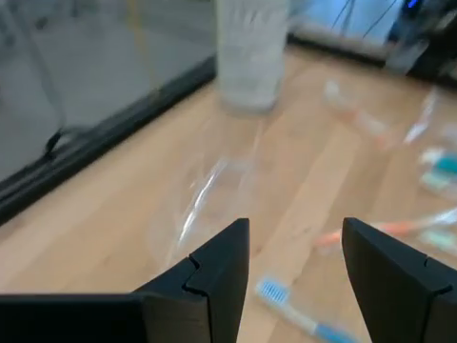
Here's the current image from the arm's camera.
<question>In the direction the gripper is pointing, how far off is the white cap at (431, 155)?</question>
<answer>Approx. 34.6 cm.</answer>
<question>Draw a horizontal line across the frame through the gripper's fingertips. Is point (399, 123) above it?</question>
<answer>Yes.</answer>
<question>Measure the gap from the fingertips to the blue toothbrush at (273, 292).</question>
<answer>Approx. 20.7 cm.</answer>
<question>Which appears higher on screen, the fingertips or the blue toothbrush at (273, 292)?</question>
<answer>The fingertips.</answer>
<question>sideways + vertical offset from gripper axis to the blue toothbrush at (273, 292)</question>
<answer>0.4 cm to the left, 15.1 cm down.</answer>
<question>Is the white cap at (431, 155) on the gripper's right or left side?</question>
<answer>Right.</answer>
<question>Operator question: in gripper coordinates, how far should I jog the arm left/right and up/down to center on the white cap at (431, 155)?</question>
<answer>23.6 cm to the right, 7.5 cm down.</answer>
